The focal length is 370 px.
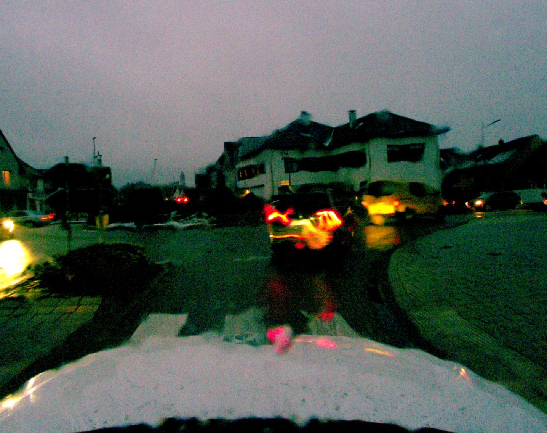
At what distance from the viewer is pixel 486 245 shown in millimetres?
8939

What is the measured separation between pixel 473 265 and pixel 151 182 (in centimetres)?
1655

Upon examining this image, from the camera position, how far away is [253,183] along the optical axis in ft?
158

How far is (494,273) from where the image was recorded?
6.30 metres

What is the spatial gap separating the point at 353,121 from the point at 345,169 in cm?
581

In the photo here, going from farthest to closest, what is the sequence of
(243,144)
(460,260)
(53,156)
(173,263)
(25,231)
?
(243,144) → (25,231) → (173,263) → (460,260) → (53,156)

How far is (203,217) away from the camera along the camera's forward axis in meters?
19.2

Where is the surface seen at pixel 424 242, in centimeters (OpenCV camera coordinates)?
(385, 63, 984)

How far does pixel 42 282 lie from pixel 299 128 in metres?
44.4

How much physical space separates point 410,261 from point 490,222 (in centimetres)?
859

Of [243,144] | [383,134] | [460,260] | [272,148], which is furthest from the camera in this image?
[243,144]

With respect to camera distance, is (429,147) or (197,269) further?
(429,147)

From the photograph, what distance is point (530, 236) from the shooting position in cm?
994

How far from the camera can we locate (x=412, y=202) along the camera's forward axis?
17561 millimetres

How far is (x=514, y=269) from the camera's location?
640cm

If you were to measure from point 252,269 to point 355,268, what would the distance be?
2.14m

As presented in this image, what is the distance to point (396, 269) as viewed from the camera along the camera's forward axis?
703cm

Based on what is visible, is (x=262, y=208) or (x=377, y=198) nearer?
(x=377, y=198)

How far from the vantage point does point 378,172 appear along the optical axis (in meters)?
37.2

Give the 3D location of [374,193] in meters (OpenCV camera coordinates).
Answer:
(4.67, -1.08, 17.57)

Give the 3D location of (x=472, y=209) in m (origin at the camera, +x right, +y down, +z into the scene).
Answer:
(15.70, -0.65, 30.52)

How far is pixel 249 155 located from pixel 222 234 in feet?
111
